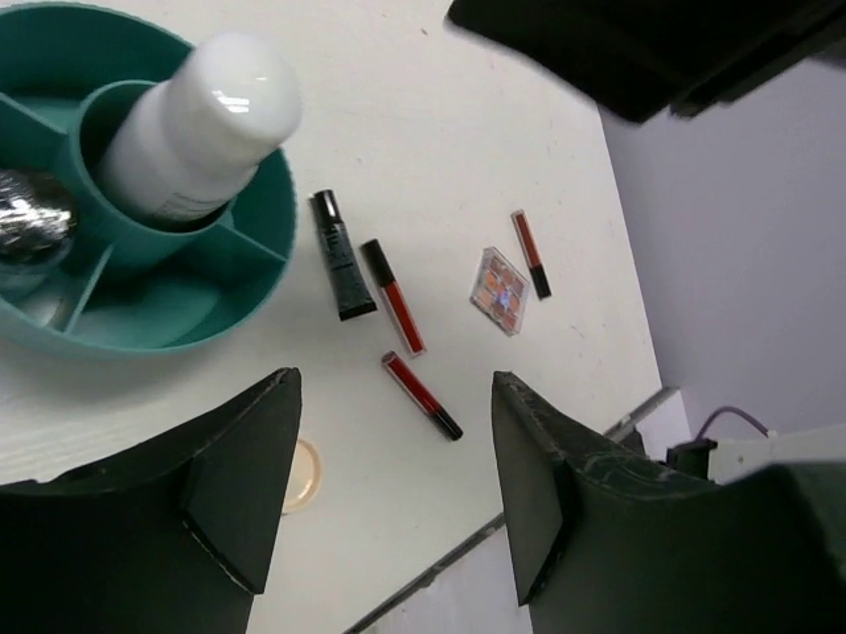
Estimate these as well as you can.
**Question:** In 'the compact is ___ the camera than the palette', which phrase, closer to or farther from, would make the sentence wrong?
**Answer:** Farther from

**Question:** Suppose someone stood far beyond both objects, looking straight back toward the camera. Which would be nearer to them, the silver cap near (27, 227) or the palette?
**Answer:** The palette

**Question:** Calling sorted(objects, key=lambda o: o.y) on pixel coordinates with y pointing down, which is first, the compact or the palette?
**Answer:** The palette

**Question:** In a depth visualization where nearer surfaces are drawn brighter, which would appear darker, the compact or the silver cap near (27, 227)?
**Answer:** The compact

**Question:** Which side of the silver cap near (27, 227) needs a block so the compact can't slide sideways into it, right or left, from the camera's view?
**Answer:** Right

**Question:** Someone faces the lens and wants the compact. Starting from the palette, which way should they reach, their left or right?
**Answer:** Right

